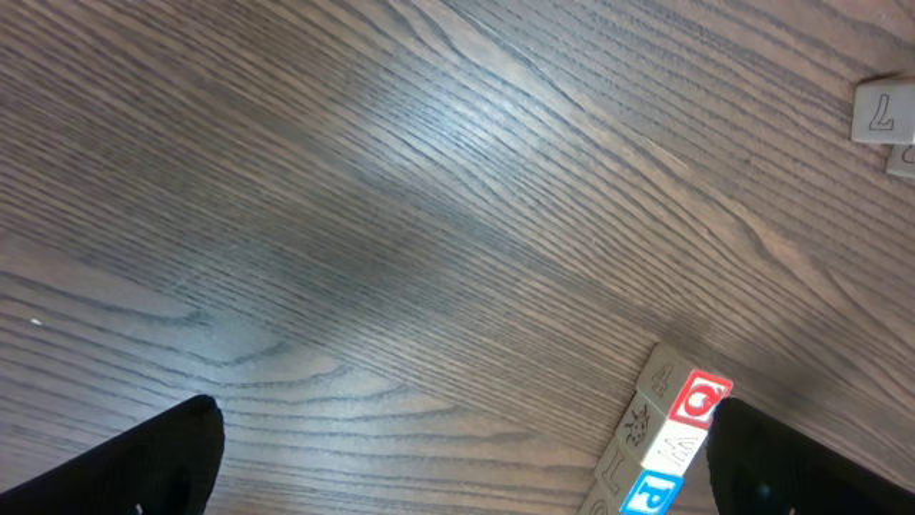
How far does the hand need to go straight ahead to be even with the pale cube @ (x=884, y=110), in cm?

16.8 centimeters from the fingertips.

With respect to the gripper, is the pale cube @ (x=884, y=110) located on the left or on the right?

Right, I think.

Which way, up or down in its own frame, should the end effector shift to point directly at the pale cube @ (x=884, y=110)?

The gripper should go up.

